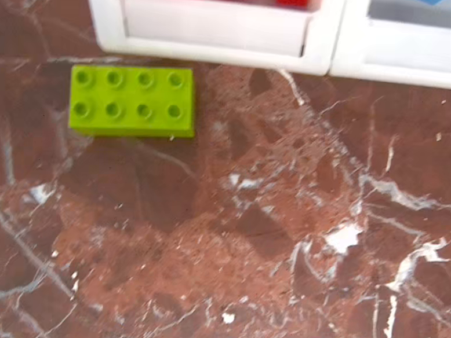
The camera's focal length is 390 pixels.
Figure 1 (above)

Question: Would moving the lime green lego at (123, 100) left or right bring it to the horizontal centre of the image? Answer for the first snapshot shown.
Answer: right

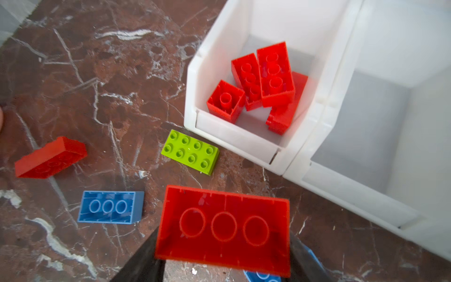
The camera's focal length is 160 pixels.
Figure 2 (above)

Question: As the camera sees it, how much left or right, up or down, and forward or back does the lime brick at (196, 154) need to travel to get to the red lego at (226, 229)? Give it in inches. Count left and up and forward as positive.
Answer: -1.2, -1.1, -4.3

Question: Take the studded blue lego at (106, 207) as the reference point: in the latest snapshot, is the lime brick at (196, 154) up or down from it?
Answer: up

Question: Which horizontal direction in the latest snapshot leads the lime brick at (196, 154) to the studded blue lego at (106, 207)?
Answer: left

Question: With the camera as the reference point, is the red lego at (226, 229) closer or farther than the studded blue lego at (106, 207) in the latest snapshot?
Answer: closer

